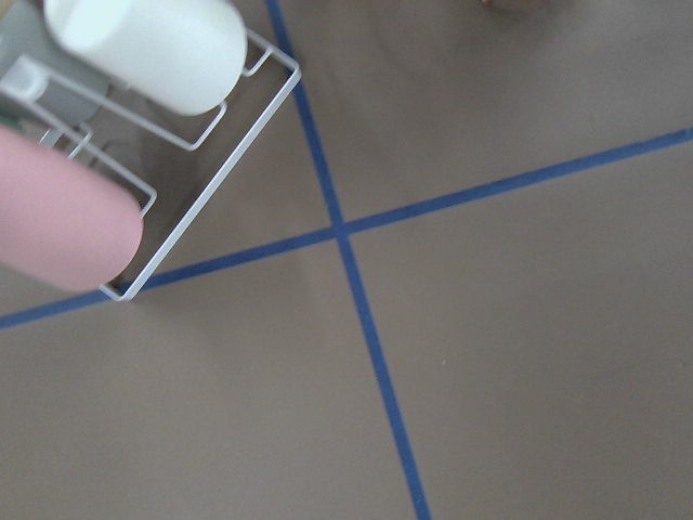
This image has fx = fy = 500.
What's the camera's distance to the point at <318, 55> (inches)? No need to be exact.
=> 15 inches.
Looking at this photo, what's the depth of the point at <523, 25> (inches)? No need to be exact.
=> 14 inches.
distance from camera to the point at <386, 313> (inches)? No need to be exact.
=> 14 inches.
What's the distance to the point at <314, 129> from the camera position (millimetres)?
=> 370 millimetres.
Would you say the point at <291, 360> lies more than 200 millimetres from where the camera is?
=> Yep.
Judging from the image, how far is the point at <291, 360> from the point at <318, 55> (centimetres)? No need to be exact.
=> 22 centimetres.
